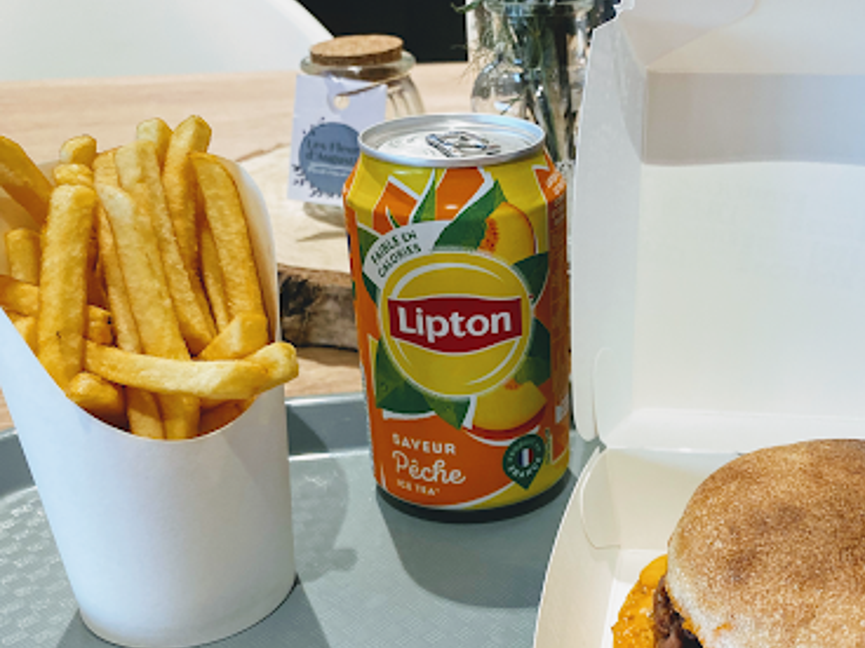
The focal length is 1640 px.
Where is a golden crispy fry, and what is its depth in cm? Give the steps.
Position in the image: (123, 311)
Opposite edges: (97, 158), (149, 437)
Apparent size = √((149 − 97)² + (437 − 158)²) = 284 px
Real size ≈ 7.1 cm
Distance = focal length × real size ÷ apparent size = 1640 × 7.1 ÷ 284 = 41.0 cm
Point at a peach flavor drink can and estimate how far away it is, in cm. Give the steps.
Position in the image: (461, 311)
Opposite edges: (447, 118), (475, 508)
Apparent size = √((475 − 447)² + (508 − 118)²) = 391 px
Real size ≈ 11.1 cm
Distance = focal length × real size ÷ apparent size = 1640 × 11.1 ÷ 391 = 46.6 cm
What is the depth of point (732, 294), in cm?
50.5
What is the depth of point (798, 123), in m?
0.494
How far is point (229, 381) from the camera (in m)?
0.396
